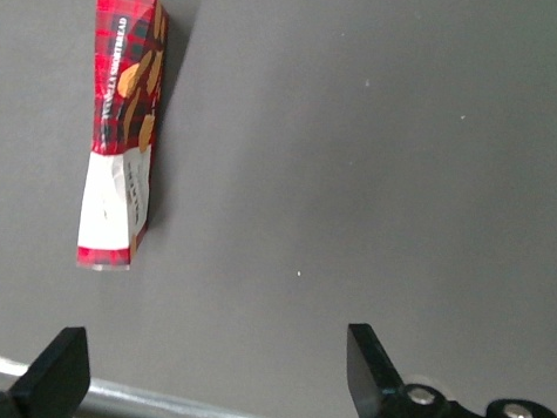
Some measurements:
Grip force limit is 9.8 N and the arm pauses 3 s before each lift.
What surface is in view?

A plain grey surface

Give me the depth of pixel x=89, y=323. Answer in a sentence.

Its depth is about 471 millimeters.

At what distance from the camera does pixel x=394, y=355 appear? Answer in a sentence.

That's 550 millimeters.

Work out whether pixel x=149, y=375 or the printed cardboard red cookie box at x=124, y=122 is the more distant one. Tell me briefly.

pixel x=149, y=375

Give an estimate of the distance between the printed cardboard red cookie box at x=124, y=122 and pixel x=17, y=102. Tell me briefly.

Roughly 147 millimeters.

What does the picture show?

A red and white package with plaid and cookie-like pictures lies on a plain grey surface, with black gripper fingers and a shiny metallic strip at the bottom edge.

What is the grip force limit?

The grip force limit is 9.8 N.

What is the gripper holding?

Nothing

